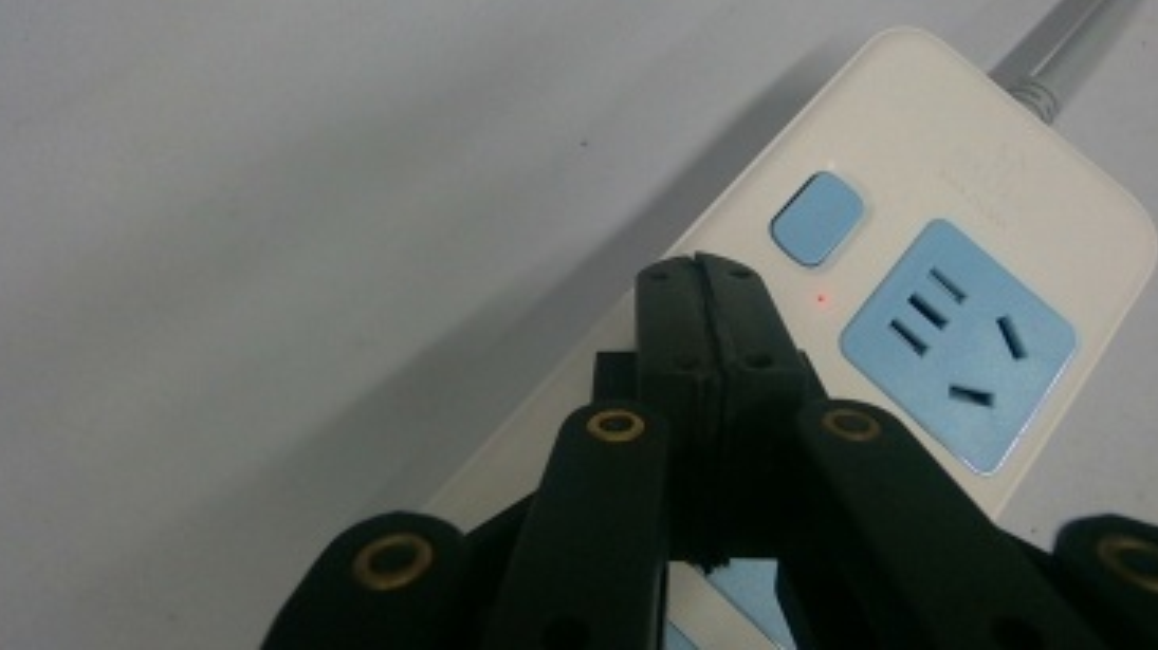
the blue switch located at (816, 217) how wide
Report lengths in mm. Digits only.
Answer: 12
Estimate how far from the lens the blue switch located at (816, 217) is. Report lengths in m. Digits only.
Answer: 0.127
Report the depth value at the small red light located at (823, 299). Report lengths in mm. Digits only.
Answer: 123
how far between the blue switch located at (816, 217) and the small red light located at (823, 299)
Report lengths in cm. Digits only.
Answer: 1.6
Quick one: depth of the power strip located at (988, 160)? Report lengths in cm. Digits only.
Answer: 13.5
